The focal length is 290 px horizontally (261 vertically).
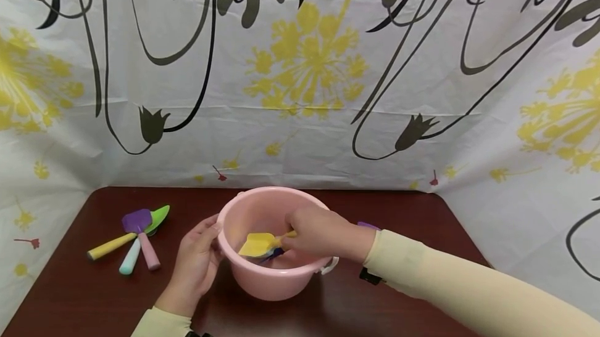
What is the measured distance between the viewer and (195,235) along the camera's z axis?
491 millimetres

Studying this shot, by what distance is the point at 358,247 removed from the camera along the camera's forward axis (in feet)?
1.31

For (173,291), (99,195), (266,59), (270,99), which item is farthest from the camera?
(99,195)

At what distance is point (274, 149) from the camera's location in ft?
2.40

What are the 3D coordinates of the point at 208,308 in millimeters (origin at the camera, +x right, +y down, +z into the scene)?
(-179, 305, 544)

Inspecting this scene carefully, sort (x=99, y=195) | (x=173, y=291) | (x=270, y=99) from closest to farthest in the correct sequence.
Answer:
(x=173, y=291) < (x=270, y=99) < (x=99, y=195)

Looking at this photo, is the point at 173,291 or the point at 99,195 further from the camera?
the point at 99,195

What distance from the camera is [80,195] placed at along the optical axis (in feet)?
2.23

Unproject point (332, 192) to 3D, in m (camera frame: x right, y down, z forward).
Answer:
(0.096, 0.084, 0.919)

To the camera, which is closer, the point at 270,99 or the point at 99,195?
the point at 270,99

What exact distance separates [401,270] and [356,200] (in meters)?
0.56

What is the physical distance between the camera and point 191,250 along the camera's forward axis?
0.45m

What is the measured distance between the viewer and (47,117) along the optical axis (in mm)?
525

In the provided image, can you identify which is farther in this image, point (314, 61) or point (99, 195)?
point (99, 195)

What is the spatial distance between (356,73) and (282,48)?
0.16 m

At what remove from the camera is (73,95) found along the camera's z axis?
542 mm

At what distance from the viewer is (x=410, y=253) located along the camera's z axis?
1.280ft

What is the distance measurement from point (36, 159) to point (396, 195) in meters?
0.93

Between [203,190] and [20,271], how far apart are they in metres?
0.46

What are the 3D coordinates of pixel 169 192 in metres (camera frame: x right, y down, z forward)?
(-0.373, 0.075, 0.800)

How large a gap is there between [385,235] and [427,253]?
53 millimetres

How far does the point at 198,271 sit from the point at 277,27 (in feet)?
1.58

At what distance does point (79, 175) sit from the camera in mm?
675
